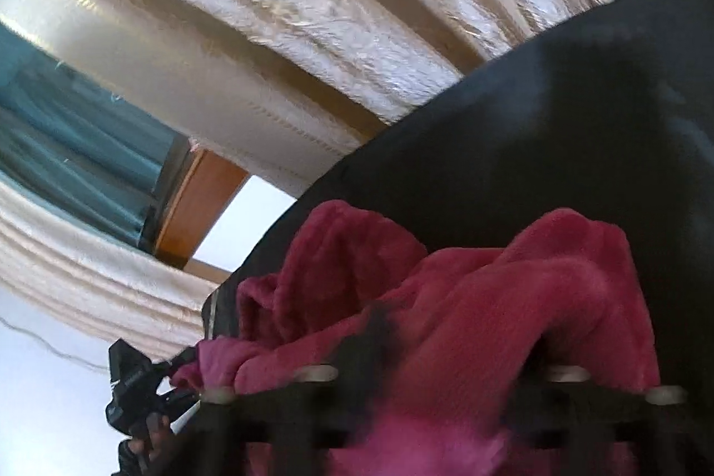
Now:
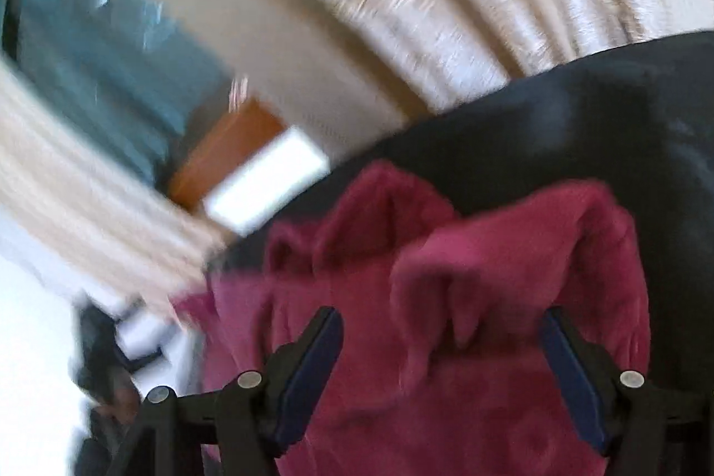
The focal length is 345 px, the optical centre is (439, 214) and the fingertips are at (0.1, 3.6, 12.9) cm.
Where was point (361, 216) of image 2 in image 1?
[312, 264]
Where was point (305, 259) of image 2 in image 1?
[271, 316]
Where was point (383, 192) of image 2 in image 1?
[333, 233]
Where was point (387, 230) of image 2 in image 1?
[343, 274]
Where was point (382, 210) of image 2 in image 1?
[334, 254]
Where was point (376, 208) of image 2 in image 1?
[327, 252]
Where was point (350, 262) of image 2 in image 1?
[309, 317]
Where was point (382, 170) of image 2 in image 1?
[330, 209]
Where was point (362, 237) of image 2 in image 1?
[318, 286]
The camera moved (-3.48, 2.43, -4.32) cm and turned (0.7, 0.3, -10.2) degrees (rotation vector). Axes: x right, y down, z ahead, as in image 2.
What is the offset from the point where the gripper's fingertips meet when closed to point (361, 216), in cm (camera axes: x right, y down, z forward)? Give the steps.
Match in image 1: (312, 264)
Lens distortion: small
Corrected for the turn = (312, 264) rotated by (-0.7, -0.3, 10.2) degrees = (303, 245)
Parallax in x = 303 - 361 = -58 px
Pixels from centre = 303 - 439 = -136 px
Depth = (focal length * move right - pixels from centre * move ahead) / parallax = (345 * (-3.48) - (-136) * (-4.32)) / (-58) = (-1200.6 - 587.52) / (-58) = -1788.12 / (-58) = 30.8 cm
Right of the camera = (x - centre x) * depth / focal length = (361 - 439) * 30.8 / 345 = -7.0 cm
Down from the camera = (y - centre y) * depth / focal length = (216 - 214) * 30.8 / 345 = 0.2 cm
From the fingertips = (right, down, depth) - fingertips = (-7.0, 0.2, 30.8) - (0.1, 3.6, 12.9) = (-7.1, -3.4, 17.9) cm
Would the fingertips close on that exact spot? no
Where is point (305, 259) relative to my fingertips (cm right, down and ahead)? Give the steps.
Match in image 1: (271, 316)
Lens distortion: too large to triangulate
Depth by eye: about 32.1 cm
Right of the camera: about -13.2 cm
Down from the camera: about 4.5 cm
From the fingertips = (right, down, depth) - fingertips = (-13.2, 4.5, 32.1) - (0.1, 3.6, 12.9) = (-13.3, 0.9, 19.2) cm
Would the fingertips close on that exact spot? no
